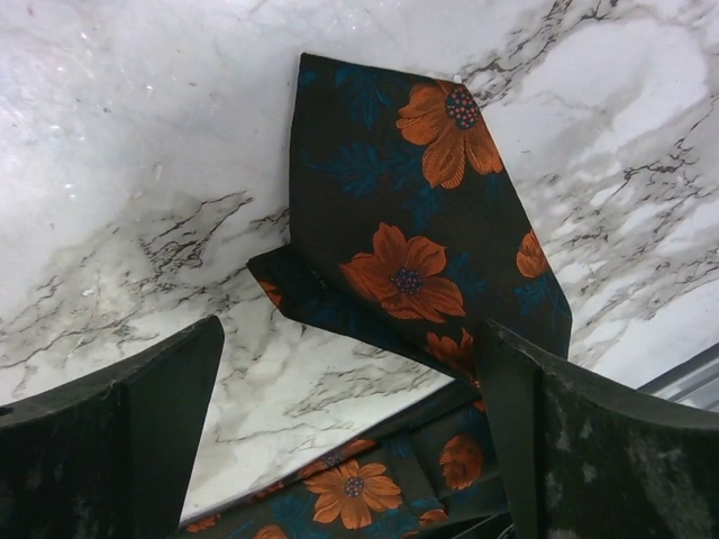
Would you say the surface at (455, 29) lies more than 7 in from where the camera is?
No
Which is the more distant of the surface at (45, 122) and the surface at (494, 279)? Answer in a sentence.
Checking the surface at (45, 122) against the surface at (494, 279), the farther from the camera turns out to be the surface at (494, 279).
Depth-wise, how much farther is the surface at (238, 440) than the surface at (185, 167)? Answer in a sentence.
The extra depth of the surface at (238, 440) over the surface at (185, 167) is 2.2 in.
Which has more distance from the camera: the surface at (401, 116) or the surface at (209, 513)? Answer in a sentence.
In terms of distance to the camera, between the surface at (209, 513) and the surface at (401, 116) the larger belongs to the surface at (209, 513).
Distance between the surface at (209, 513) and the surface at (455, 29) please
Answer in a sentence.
The estimated distance from the surface at (455, 29) to the surface at (209, 513) is 9.0 in.
